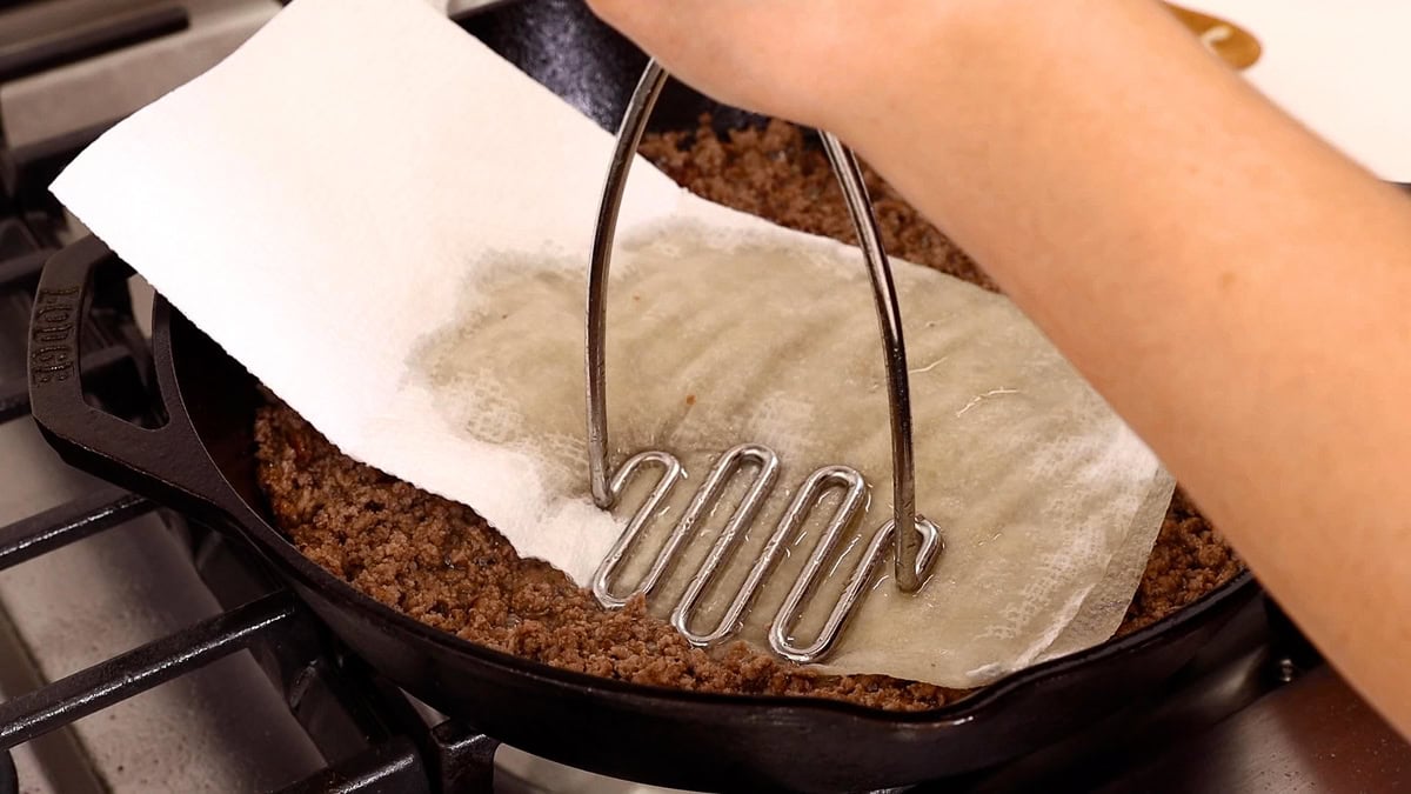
Question: The skillet handle seen at (85, 420) or the black skillet rim: which one is farther away from the camera?
Answer: The skillet handle

Question: Say the depth of the embossed lodge text. A rough figure will do. Don't use digits.
Answer: Fifty-nine centimetres

Question: Estimate how far from the lens the spot at pixel (445, 529) is. A rough figure will do. Don't use digits.
Answer: Sixty-three centimetres

Question: What distance separates the spot at pixel (1065, 264) from the camera? A rough figure will do. Don't use digits.
Answer: Forty-five centimetres

Question: What depth would a depth sensor at the camera report for the spot at pixel (319, 60)? A rough figure will do. Don't use digits.
Answer: Seventy centimetres

